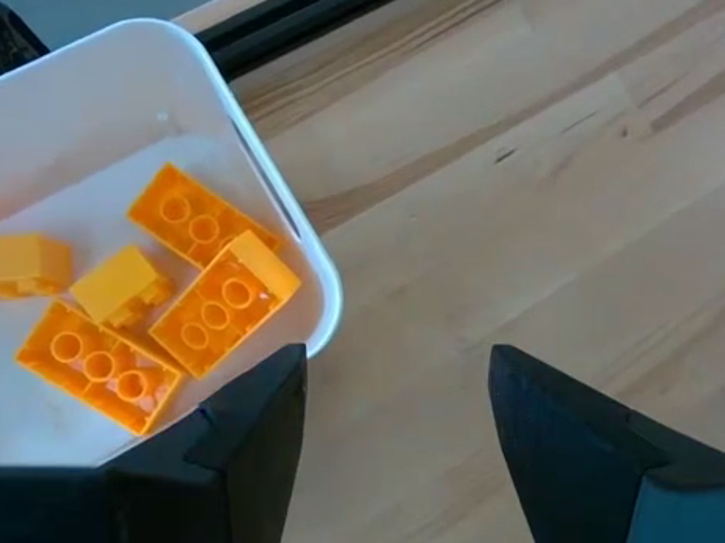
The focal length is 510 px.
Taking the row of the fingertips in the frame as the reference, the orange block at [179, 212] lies above it.
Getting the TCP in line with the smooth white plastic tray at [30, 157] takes 15.4 centimetres left and 3.2 centimetres up.
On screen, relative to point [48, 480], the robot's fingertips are higher.
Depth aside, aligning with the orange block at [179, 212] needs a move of 9.2 centimetres left and 0.7 centimetres up.
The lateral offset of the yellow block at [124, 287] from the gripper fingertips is 11.0 centimetres left.
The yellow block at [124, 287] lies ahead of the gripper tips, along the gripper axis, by 10.4 centimetres.
